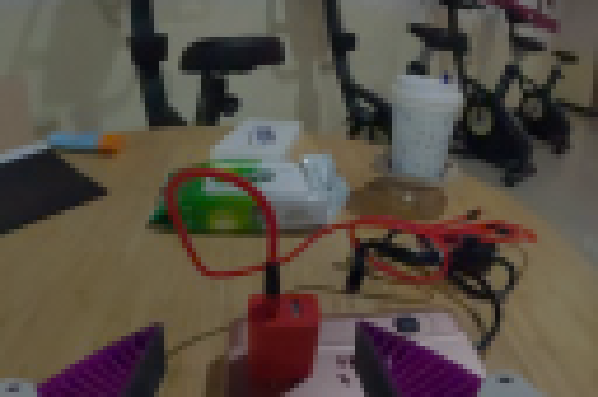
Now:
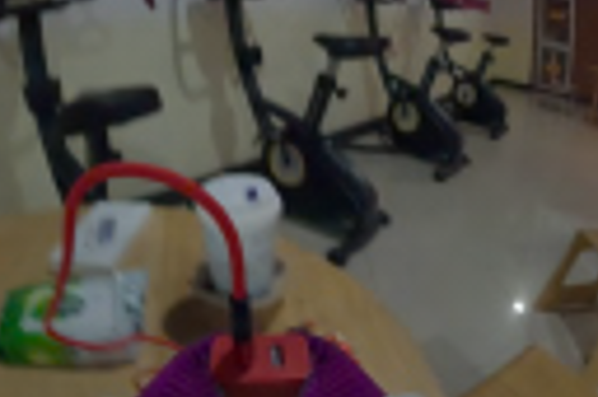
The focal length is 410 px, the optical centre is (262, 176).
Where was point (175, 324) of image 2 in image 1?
[359, 204]
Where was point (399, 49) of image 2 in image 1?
[476, 56]
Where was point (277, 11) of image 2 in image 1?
[367, 5]
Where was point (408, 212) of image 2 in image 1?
hidden
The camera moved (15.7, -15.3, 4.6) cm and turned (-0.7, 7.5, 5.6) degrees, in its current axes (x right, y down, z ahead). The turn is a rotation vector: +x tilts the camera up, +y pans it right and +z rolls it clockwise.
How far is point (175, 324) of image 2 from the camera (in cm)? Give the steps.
Same point in image 1: (359, 204)
Lens distortion: too large to triangulate
Depth by eye ~ 45.5 cm
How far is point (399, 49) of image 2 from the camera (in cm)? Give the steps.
Same point in image 1: (476, 56)
Lens distortion: too large to triangulate
Depth by eye ~ 377.2 cm
